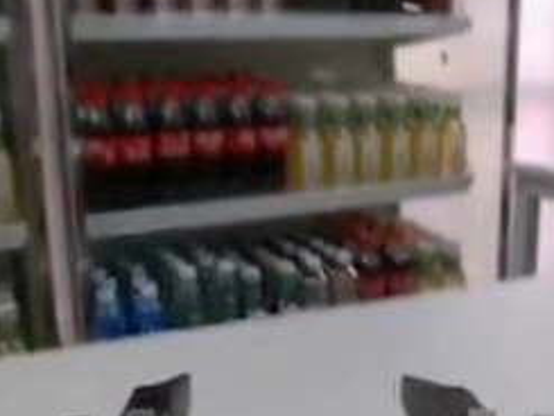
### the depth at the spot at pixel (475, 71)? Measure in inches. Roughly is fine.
66in.

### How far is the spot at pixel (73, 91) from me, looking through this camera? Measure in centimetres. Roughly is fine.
123cm.

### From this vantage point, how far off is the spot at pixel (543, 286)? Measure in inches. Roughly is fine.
29in.

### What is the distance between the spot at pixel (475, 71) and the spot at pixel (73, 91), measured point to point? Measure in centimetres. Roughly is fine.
91cm.

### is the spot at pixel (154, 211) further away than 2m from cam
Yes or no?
No.

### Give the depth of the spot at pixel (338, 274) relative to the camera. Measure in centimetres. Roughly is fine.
156cm.

